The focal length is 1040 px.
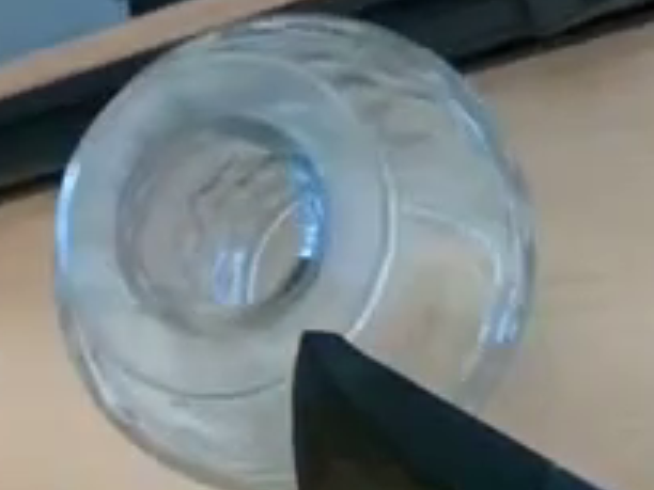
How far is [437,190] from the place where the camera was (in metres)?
0.148

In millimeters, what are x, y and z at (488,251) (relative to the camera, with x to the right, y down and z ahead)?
(21, 1, 152)

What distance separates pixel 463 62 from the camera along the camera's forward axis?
237 mm

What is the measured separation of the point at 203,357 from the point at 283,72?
0.135 feet

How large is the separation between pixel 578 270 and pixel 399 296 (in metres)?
0.090

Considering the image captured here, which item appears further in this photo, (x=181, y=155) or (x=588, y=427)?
(x=588, y=427)

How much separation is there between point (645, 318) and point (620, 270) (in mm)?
10

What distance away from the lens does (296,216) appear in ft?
0.477

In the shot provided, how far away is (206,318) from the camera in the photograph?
0.146 metres

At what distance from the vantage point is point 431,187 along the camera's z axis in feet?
0.485

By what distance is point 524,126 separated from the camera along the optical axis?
234 mm

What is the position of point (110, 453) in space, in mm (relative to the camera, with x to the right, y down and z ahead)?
(-51, 49, 243)

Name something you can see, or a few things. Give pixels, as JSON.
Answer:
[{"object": "clear round vase", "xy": [290, 248]}]

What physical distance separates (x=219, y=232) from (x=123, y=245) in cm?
1.4

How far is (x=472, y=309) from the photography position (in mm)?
152

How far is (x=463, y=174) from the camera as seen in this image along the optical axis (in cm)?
15.0

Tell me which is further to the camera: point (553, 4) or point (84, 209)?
point (553, 4)

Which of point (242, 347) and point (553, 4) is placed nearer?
point (242, 347)
